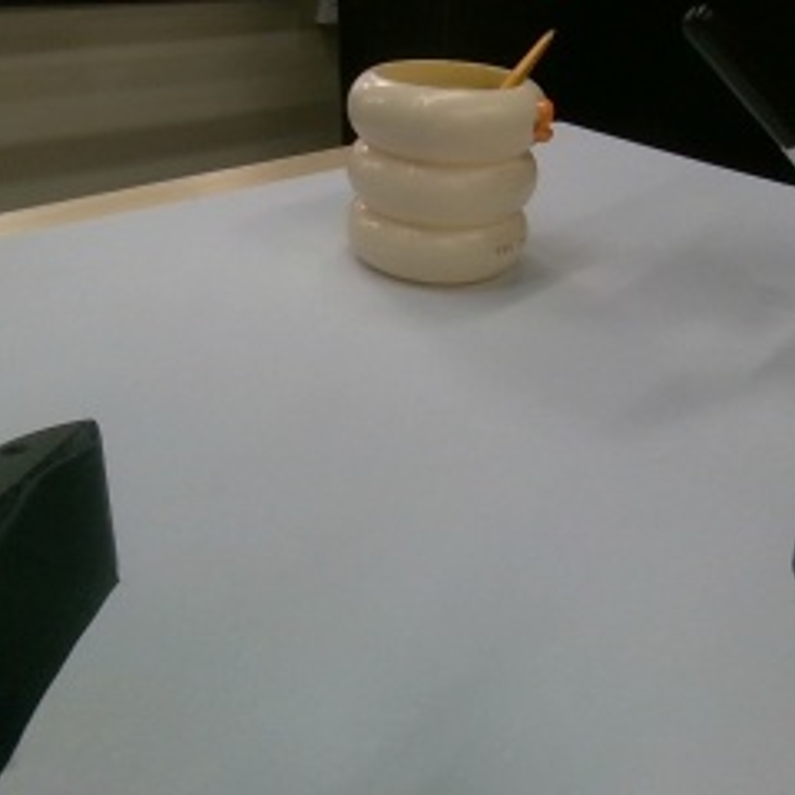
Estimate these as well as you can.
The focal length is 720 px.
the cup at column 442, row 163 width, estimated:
0.095 metres.
